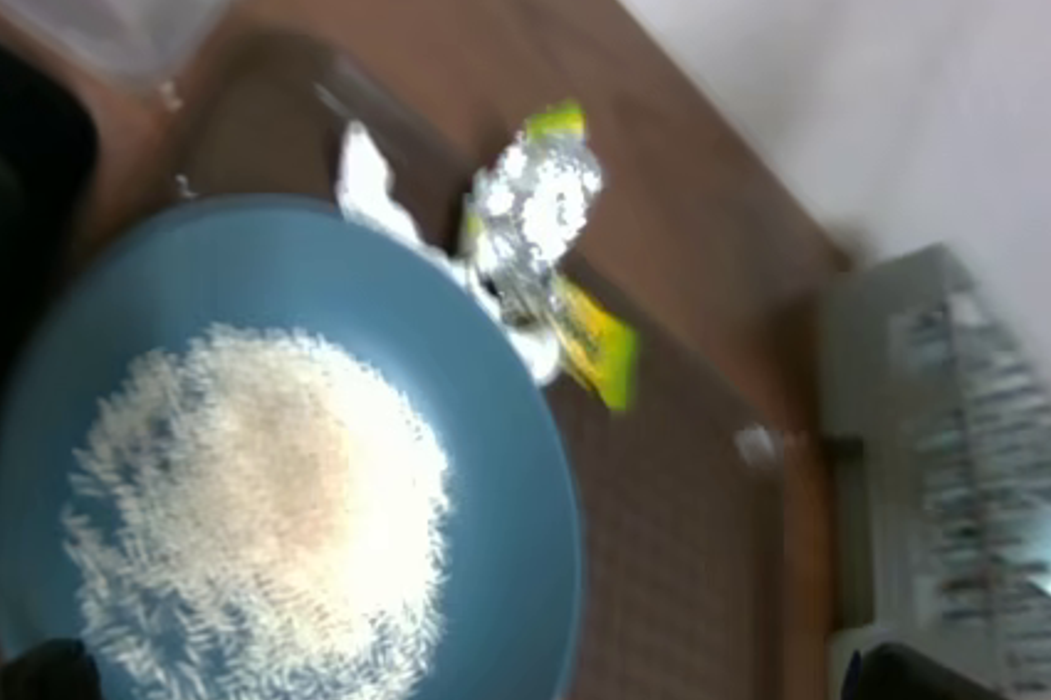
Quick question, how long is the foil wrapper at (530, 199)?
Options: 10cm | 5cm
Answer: 10cm
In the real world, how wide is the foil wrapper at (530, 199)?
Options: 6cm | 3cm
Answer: 6cm
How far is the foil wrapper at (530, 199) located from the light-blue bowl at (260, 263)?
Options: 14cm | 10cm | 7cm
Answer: 14cm
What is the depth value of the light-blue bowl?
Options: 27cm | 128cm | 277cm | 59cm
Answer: 27cm
